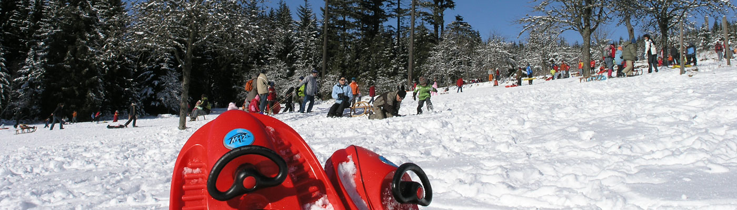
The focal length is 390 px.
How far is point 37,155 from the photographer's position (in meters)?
7.07

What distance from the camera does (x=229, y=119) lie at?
2477 mm

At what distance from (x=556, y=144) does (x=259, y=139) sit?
4.44m

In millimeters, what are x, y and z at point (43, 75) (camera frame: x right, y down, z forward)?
(-19891, -1839, 23703)

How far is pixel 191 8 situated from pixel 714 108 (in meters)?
12.1

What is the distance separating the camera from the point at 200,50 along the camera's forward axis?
31.2 metres

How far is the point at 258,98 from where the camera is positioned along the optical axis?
1362cm

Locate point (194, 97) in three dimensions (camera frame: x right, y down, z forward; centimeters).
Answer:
(-1438, -65, 3197)

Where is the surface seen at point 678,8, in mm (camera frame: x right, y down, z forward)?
(16424, -5126, 20469)

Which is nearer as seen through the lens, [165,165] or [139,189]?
[139,189]

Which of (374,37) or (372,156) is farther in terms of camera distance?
(374,37)

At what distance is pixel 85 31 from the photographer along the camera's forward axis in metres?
25.3

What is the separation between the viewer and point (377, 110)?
34.4 feet

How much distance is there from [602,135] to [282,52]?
125 ft

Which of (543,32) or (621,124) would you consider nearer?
(621,124)

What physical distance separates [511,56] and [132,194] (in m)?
52.6

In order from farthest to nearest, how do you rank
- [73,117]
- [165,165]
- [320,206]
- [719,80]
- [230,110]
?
1. [73,117]
2. [719,80]
3. [165,165]
4. [230,110]
5. [320,206]

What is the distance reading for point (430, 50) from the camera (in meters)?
42.4

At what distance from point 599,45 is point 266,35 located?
35496 mm

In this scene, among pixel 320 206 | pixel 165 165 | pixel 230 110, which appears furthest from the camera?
pixel 165 165

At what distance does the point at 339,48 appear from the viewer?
4019cm

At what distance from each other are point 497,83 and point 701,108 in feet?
68.1

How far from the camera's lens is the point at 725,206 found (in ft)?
8.98
